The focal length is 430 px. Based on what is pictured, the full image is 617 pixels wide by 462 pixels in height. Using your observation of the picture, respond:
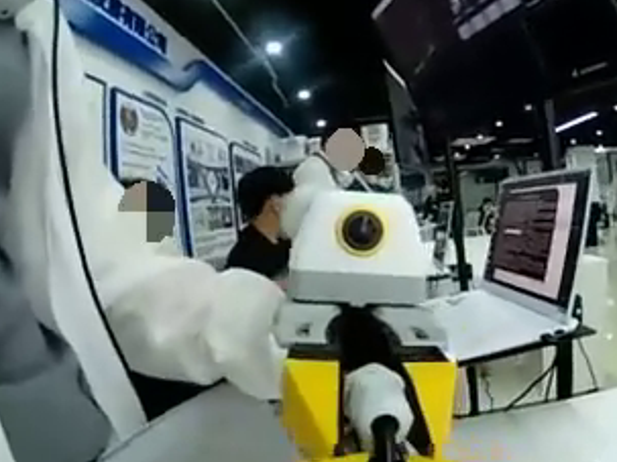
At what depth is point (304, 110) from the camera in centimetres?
523.0

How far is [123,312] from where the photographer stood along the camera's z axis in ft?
1.085

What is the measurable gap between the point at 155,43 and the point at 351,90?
273.5cm

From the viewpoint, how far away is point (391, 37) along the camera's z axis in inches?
35.52

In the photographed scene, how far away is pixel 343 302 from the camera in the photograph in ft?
0.787

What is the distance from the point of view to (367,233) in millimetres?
236

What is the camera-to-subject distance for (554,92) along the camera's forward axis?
1.806ft

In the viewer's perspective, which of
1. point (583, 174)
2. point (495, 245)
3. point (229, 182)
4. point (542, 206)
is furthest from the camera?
point (229, 182)

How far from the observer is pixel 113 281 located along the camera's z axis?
0.337m

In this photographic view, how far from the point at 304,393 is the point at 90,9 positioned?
7.926ft

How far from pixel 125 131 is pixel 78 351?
2.204m

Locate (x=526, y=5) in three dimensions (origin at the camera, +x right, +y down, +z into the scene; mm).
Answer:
(296, -340, 505)

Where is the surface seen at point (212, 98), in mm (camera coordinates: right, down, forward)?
(-835, -1112, 3463)

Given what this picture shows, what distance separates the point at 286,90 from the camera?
4.944 metres

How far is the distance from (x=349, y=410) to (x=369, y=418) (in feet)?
0.038

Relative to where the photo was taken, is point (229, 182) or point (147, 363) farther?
point (229, 182)

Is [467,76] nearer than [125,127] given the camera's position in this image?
Yes

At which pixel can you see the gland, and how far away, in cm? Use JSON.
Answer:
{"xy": [375, 397], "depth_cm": 12.9}
